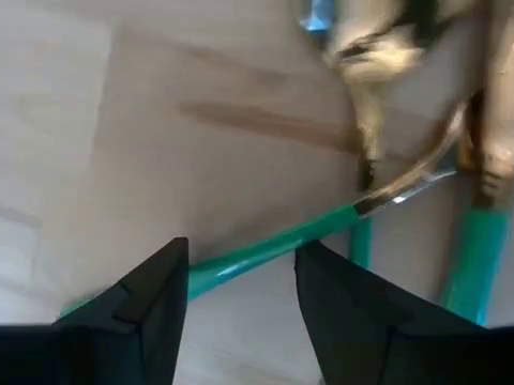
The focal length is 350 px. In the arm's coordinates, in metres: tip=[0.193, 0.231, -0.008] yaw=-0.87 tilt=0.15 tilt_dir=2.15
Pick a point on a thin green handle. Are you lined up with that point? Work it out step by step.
Thin green handle: at (278, 241)
Spot straight below the gripper: (244, 252)
Gap right in the image ≈ 0.009 m
Gap up in the image ≈ 0.008 m
Image right, in the arm's axes = (cos(yaw), sin(yaw)) = (cos(-0.87), sin(-0.87)) = (0.645, -0.764)
Image up, in the arm's axes = (-sin(yaw), cos(yaw)) = (0.764, 0.645)
Move = gap right × image right + gap up × image up = 0.009 × (0.645, -0.764) + 0.008 × (0.764, 0.645) = (0.012, -0.002) m
Target = tip + move = (0.193, 0.231) + (0.012, -0.002) = (0.205, 0.229) m
Distance to move = √(0.012² + (-0.002)²) = 0.012 m
Lined up (within 0.02 m)? 0.012 < 0.02, so yes
